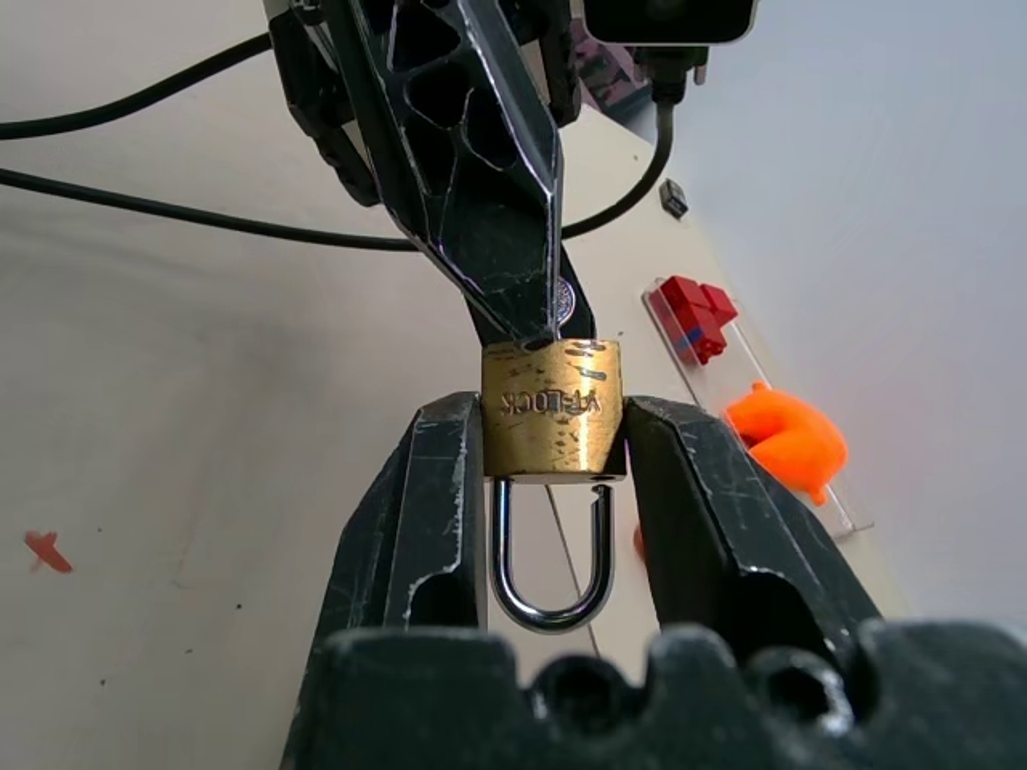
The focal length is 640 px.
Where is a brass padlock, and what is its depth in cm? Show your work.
Pixel: (551, 400)
Opposite edges: (552, 342), (552, 482)
Apparent size = 482 - 342 = 140 px
Real size ~ 2.2 cm
Distance = focal length * real size / apparent size = 640 * 2.2 / 140 = 10.1 cm
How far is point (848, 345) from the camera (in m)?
0.629
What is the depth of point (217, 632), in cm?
20.1
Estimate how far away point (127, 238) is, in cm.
25.6
